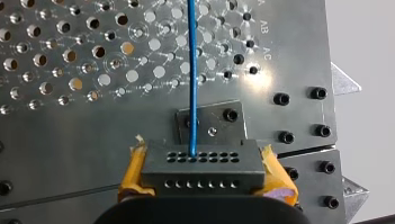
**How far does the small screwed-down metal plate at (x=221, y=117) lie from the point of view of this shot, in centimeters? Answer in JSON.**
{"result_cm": 25.2}

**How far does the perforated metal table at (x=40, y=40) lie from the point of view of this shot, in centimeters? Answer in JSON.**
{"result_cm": 23.4}

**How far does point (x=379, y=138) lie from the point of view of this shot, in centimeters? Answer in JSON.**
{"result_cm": 31.3}

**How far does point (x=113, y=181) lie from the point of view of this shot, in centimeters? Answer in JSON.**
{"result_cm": 25.3}

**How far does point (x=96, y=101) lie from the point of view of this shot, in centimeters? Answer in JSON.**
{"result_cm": 24.4}

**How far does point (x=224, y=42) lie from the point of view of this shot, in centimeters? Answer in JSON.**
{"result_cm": 25.1}

